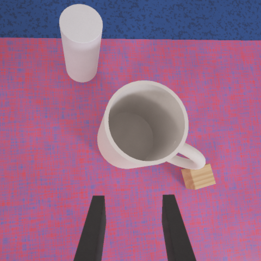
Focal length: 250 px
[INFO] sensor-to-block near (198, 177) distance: 26.4cm.
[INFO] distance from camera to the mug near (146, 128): 28.5cm.
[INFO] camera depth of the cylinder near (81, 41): 20.0cm.
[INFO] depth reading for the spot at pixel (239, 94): 32.0cm.
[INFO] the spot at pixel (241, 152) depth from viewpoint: 30.6cm.
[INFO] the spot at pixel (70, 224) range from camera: 25.7cm.
